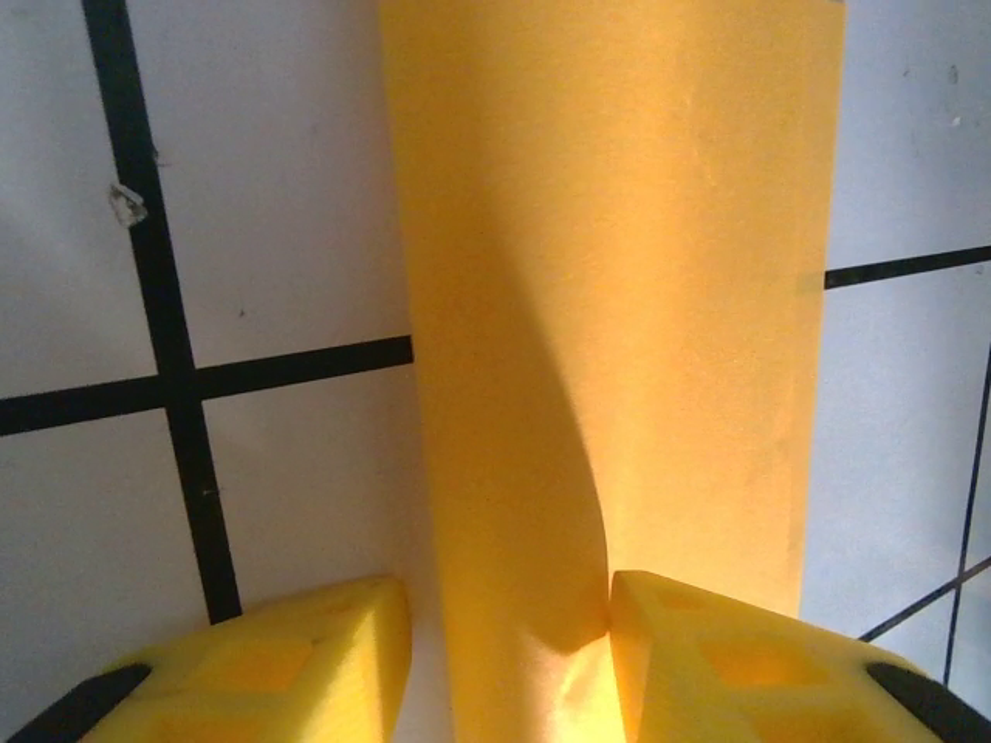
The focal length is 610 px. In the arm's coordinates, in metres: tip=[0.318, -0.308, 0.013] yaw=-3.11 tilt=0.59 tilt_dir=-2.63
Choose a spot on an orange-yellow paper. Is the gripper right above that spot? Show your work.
Orange-yellow paper: pixel (613, 163)
Where the gripper would land: (490, 587)
Error right in the image ≈ 0.020 m
Error up in the image ≈ 0.065 m
Image right, in the arm's axes = (cos(yaw), sin(yaw)) = (cos(-3.11), sin(-3.11)) = (-1.000, -0.032)
Image up, in the arm's axes = (-sin(yaw), cos(yaw)) = (0.032, -1.000)
Move = error right × image right + error up × image up = 0.020 × (-1.000, -0.032) + 0.065 × (0.032, -1.000) = (-0.018, -0.066) m
Goal = tip + move = (0.318, -0.308) + (-0.018, -0.066) = (0.300, -0.374) m
Distance to move = √((-0.018)² + (-0.066)²) = 0.068 m
Lined up (within 0.02 m)? 0.068 ≥ 0.02, so no
